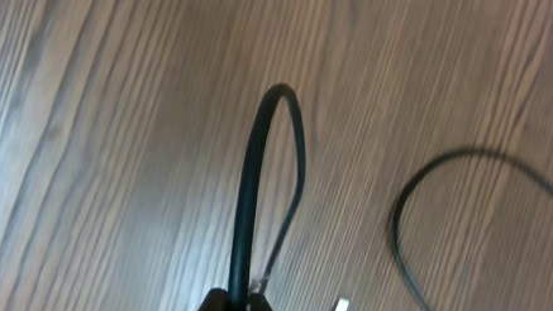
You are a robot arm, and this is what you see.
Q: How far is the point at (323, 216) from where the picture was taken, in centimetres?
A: It's about 32 centimetres away.
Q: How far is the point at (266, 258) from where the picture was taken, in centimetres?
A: It's about 31 centimetres away.
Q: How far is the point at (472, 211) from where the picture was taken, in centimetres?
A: It's about 35 centimetres away.
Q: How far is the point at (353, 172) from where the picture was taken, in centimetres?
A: It's about 33 centimetres away.
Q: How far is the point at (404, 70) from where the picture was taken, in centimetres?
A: It's about 33 centimetres away.
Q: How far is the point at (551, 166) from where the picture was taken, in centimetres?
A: It's about 37 centimetres away.
